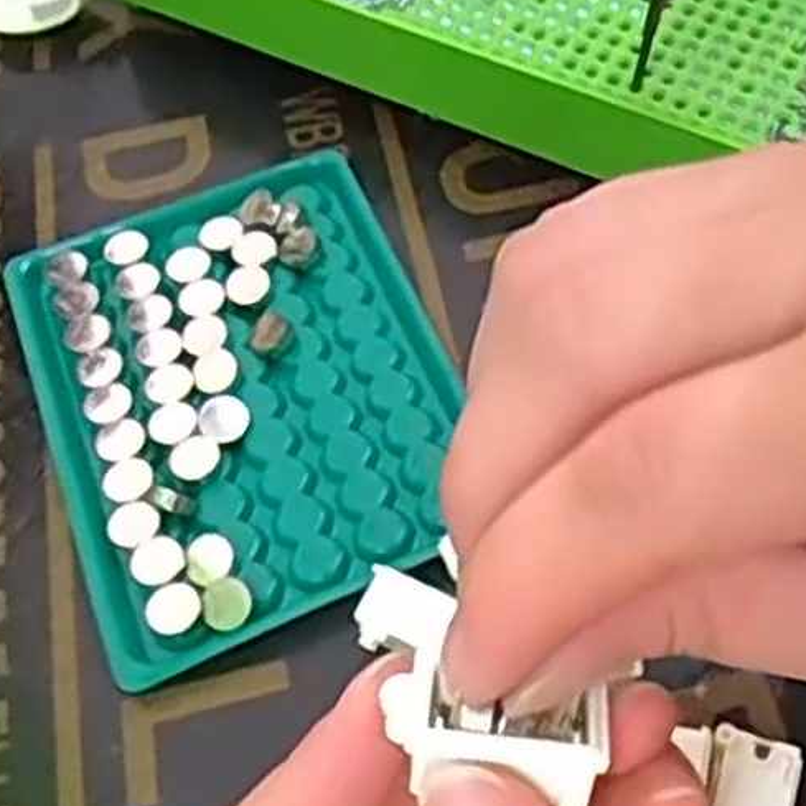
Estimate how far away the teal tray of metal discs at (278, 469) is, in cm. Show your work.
Edges: (173, 204), (316, 613)
Real size ≈ 10.8 cm
Size in the image = sqrt((316 - 173)^2 + (613 - 204)^2) = 433 px
Focal length ≈ 1220 px
Distance = focal length * real size / size in the image = 1220 * 10.8 / 433 = 30.4 cm
